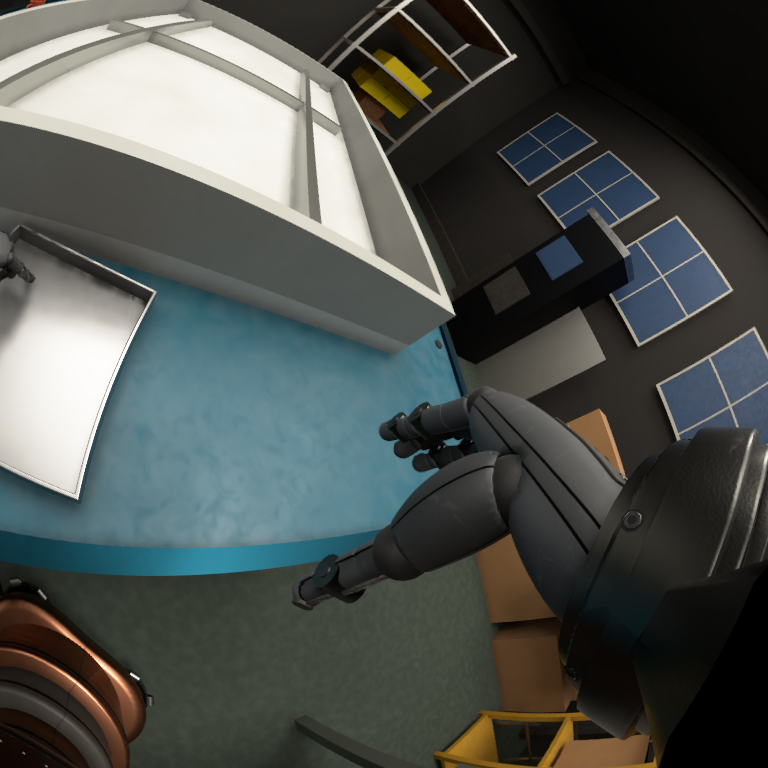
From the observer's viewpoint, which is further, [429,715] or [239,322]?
[429,715]

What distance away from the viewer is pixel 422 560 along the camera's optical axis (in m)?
0.079

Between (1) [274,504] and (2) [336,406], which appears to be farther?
(2) [336,406]

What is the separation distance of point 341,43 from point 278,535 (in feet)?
18.111

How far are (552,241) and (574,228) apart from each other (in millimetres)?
266

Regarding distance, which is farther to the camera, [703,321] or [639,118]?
[639,118]

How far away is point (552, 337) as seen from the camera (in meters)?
2.931

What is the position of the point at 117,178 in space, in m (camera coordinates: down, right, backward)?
(-0.239, -0.309, -0.235)

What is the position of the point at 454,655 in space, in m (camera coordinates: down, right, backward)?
(1.649, 0.428, -1.475)

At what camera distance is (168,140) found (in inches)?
16.90

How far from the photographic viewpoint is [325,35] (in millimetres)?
2598

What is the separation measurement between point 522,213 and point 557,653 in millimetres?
4838

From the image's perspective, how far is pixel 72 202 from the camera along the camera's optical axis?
8.95 inches

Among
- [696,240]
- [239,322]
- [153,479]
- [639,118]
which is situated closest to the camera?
[153,479]

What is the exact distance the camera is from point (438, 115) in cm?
409.4

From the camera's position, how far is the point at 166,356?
360 mm

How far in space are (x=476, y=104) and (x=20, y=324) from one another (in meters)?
6.230

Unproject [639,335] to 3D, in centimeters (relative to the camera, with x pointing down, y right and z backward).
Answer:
(-49.2, 259.0, -258.7)

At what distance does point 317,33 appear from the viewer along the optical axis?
8.350ft

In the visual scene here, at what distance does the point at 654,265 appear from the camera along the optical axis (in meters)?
2.488

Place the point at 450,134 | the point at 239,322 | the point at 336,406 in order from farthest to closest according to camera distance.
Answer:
the point at 450,134
the point at 336,406
the point at 239,322

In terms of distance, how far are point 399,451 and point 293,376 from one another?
364 millimetres

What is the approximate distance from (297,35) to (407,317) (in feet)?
16.876
